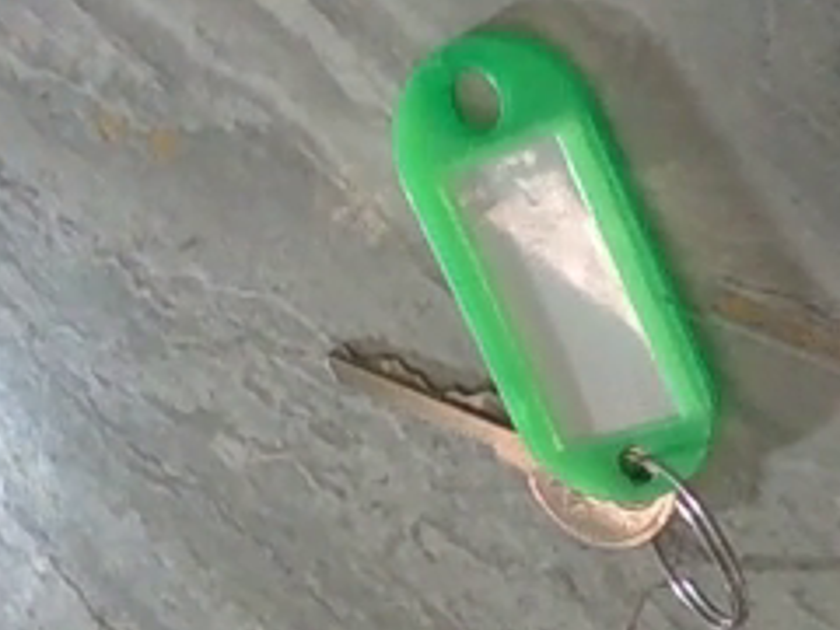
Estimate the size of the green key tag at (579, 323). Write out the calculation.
Real span ~ 4.8 cm
Edge pixels: (455, 44), (653, 488)
Span in the image = sqrt((653 - 455)**2 + (488 - 44)**2) = 486 px
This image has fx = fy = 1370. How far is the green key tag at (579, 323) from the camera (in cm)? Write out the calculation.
Distance from the camera = focal length * real span / span in the image = 1370 * 4.8 / 486 = 13.5 cm
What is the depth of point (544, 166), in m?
0.131
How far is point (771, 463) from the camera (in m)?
0.133
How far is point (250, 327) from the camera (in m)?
0.157
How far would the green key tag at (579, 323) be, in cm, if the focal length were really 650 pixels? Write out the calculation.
Distance from the camera = focal length * real span / span in the image = 650 * 4.8 / 486 = 6.4 cm
